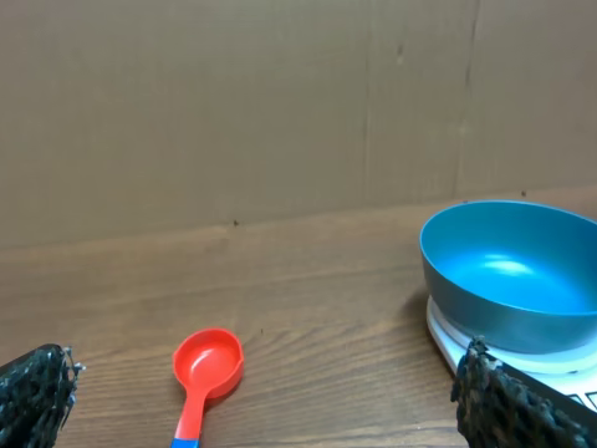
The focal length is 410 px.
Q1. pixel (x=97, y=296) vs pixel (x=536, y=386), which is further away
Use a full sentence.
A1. Of pixel (x=97, y=296) and pixel (x=536, y=386), the one farther from the camera is pixel (x=97, y=296).

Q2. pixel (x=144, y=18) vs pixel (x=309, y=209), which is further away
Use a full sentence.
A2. Of pixel (x=144, y=18) and pixel (x=309, y=209), the one farther from the camera is pixel (x=309, y=209).

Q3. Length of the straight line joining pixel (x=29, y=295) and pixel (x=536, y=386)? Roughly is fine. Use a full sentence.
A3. A straight line from pixel (x=29, y=295) to pixel (x=536, y=386) would be 590 mm long.

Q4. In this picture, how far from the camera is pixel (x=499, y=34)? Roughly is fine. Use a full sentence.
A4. The depth of pixel (x=499, y=34) is 559 mm.

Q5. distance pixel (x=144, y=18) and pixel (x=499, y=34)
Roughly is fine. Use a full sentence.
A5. The estimated distance from pixel (x=499, y=34) to pixel (x=144, y=18) is 466 mm.

